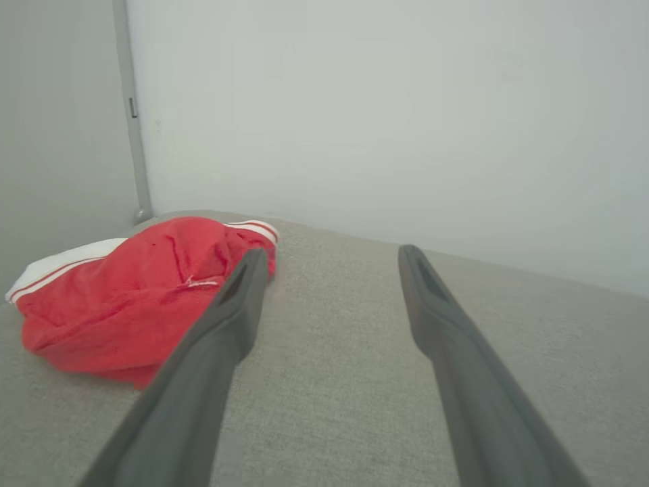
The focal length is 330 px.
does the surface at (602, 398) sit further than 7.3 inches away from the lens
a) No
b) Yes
b)
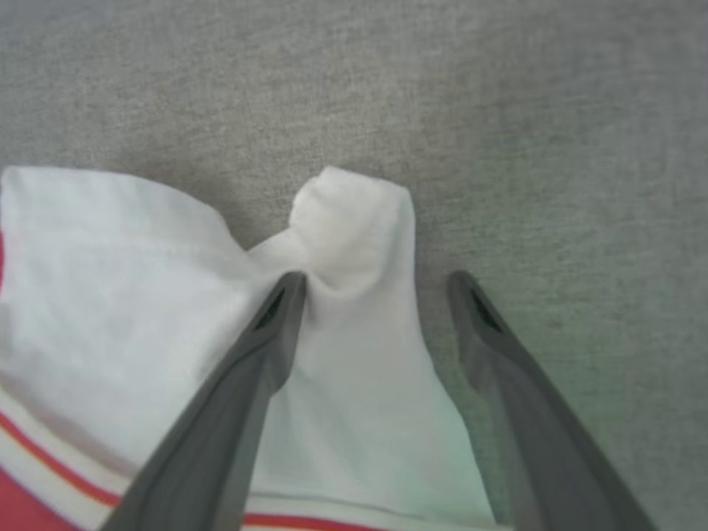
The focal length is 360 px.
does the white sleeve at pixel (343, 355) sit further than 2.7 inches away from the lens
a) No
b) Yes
b)
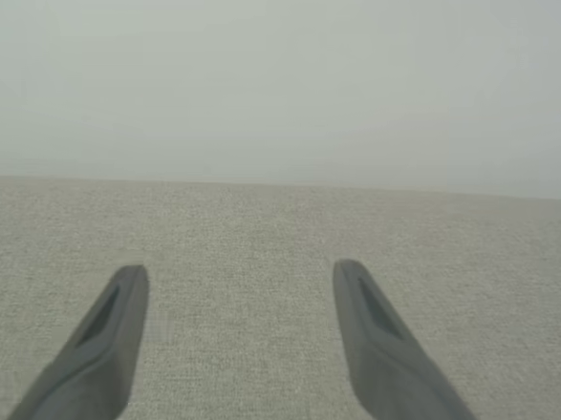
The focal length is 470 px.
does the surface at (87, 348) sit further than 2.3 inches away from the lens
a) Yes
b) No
a)
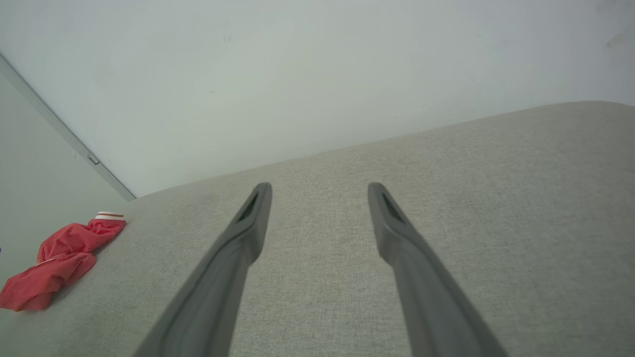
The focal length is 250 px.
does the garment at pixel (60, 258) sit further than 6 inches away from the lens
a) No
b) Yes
b)
